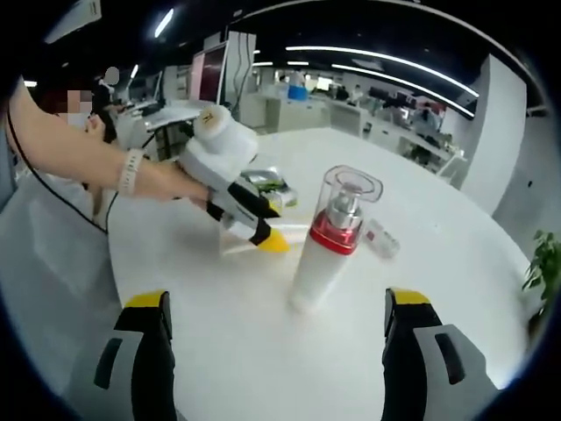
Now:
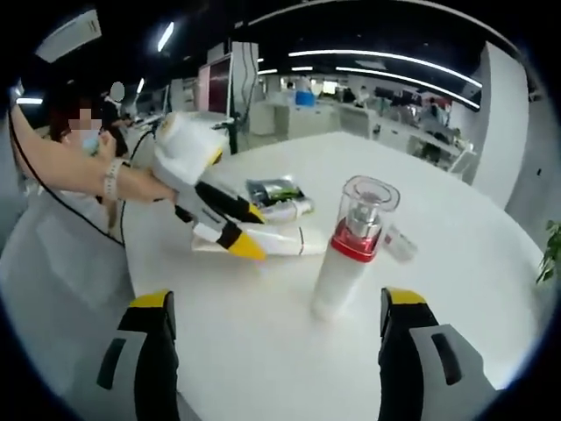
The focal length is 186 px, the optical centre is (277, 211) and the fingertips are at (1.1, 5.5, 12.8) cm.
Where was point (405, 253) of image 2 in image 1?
[388, 250]
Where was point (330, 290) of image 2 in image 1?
[308, 282]
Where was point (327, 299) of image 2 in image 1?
[305, 291]
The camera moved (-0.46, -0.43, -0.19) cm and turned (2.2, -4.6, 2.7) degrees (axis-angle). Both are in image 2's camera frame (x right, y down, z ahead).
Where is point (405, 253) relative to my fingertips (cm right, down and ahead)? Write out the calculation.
In image 1: (388, 250)
Lens distortion: too large to triangulate
Depth by eye ≈ 25.0 cm
Right of the camera ≈ 21.2 cm
Down from the camera ≈ 6.9 cm
Offset = (right, down, depth) - fingertips = (21.2, 6.9, 25.0) - (1.1, 5.5, 12.8) = (20.1, 1.4, 12.2) cm
Between the fingers? no
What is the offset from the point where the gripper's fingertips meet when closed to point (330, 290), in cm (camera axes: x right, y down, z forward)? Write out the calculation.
In image 1: (308, 282)
Lens distortion: small
With the camera's turn undone = (308, 282) rotated by (-2.2, 4.6, -2.7) degrees = (328, 290)
Shift in x = 328 - 330 = -2 px, too small to triangulate
Depth by eye ≈ 15.6 cm
Right of the camera ≈ 4.8 cm
Down from the camera ≈ 7.3 cm
Offset = (right, down, depth) - fingertips = (4.8, 7.3, 15.6) - (1.1, 5.5, 12.8) = (3.7, 1.8, 2.8) cm
Between the fingers? no
